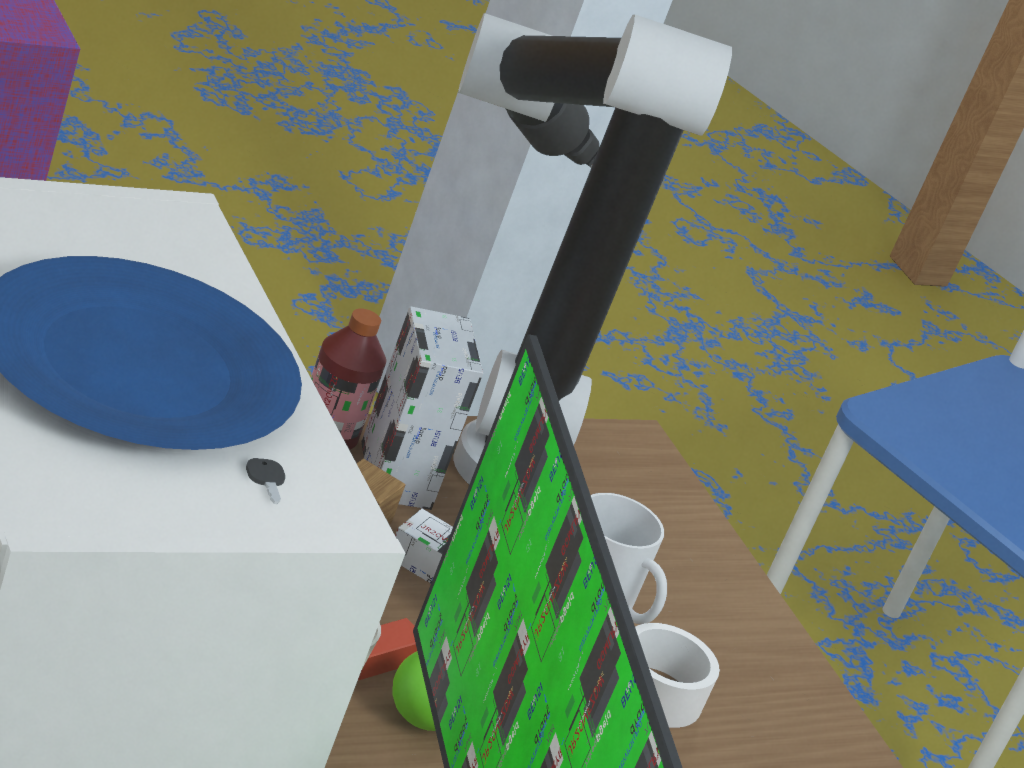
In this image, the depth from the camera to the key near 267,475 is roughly 5 ft.
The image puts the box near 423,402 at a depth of 8 ft.
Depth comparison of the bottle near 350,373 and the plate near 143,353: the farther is the bottle.
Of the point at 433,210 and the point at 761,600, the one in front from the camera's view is the point at 761,600.
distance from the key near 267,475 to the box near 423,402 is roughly 3 ft
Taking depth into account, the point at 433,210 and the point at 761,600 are 4 ft apart.
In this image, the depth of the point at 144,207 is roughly 6 ft.
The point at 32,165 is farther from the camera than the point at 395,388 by 3 ft.
